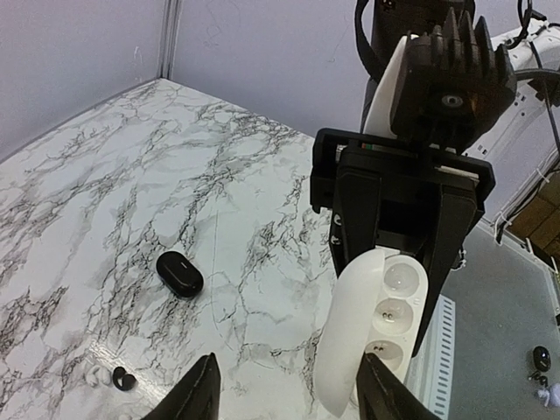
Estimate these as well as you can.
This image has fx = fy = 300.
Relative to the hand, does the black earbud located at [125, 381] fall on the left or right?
left
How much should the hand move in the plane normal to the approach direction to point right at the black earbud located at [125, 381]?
left by 16.1 cm / down by 16.1 cm
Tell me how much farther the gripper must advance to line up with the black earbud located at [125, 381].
8.2 cm
